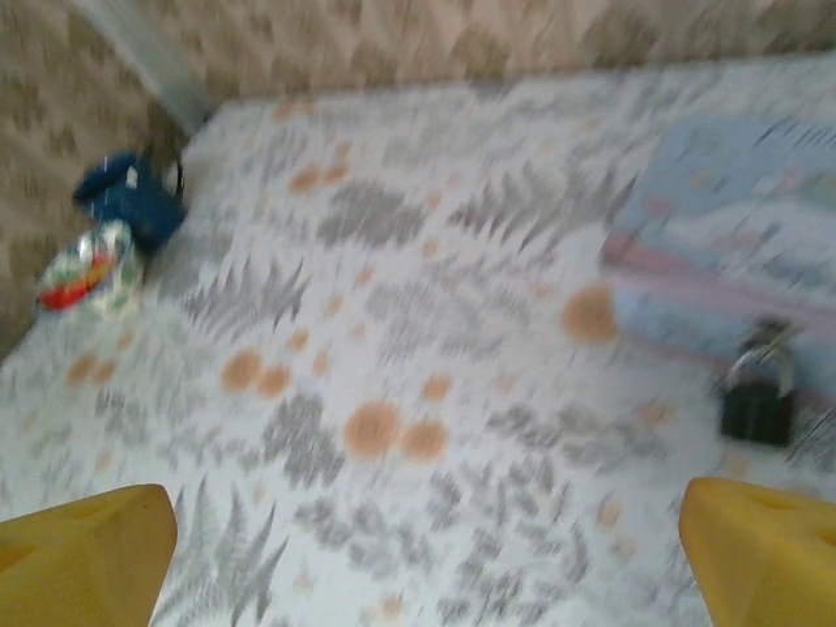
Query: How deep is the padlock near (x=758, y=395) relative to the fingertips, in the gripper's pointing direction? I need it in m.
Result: About 0.142 metres.
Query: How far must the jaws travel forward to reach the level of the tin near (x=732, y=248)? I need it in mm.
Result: About 170 millimetres.
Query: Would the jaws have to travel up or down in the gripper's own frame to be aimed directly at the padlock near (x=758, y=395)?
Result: Down.
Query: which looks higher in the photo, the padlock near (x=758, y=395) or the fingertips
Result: The padlock near (x=758, y=395).
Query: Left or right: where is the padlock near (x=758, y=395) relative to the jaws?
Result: Right.
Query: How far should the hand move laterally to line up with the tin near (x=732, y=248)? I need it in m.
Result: 0.154 metres right.
